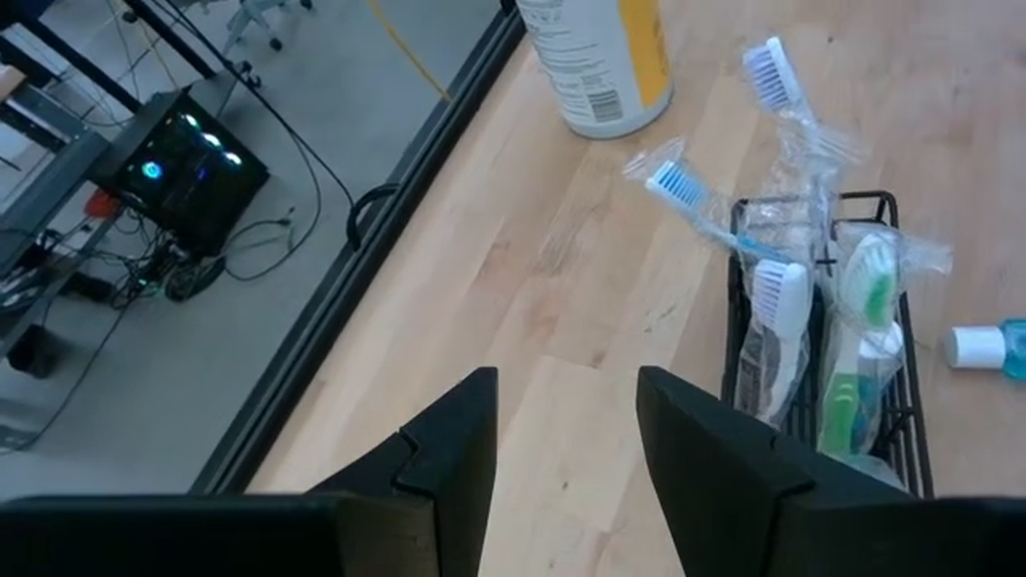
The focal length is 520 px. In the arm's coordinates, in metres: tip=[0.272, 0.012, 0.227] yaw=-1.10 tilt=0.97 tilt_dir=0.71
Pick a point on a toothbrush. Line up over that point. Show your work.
Toothbrush: pixel (781, 289)
Where the gripper would land: (674, 540)
Error right in the image ≈ 0.057 m
Error up in the image ≈ 0.045 m
Image right, in the arm's axes = (cos(yaw), sin(yaw)) = (cos(-1.10), sin(-1.10)) = (0.454, -0.891)
Image up, in the arm's axes = (-sin(yaw), cos(yaw)) = (0.891, 0.454)
Move = error right × image right + error up × image up = 0.057 × (0.454, -0.891) + 0.045 × (0.891, 0.454) = (0.066, -0.030) m
Goal = tip + move = (0.272, 0.012) + (0.066, -0.030) = (0.338, -0.018) m
Distance to move = √(0.066² + (-0.030)²) = 0.072 m
Already lined up (within 0.02 m)? 0.072 ≥ 0.02, so no
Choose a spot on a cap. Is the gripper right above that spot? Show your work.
Cap: pixel (973, 347)
Where the gripper would land: (674, 540)
Error right in the image ≈ 0.171 m
Error up in the image ≈ 0.081 m
Image right, in the arm's axes = (cos(yaw), sin(yaw)) = (cos(-1.10), sin(-1.10)) = (0.454, -0.891)
Image up, in the arm's axes = (-sin(yaw), cos(yaw)) = (0.891, 0.454)
Move = error right × image right + error up × image up = 0.171 × (0.454, -0.891) + 0.081 × (0.891, 0.454) = (0.150, -0.116) m
Goal = tip + move = (0.272, 0.012) + (0.150, -0.116) = (0.422, -0.104) m
Distance to move = √(0.150² + (-0.116)²) = 0.190 m
Lined up (within 0.02 m)? 0.190 ≥ 0.02, so no
